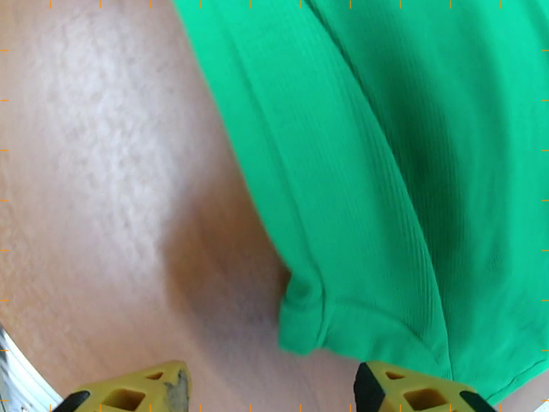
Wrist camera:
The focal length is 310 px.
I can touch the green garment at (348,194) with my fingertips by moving two centimetres to the right, five centimetres up and three centimetres forward.
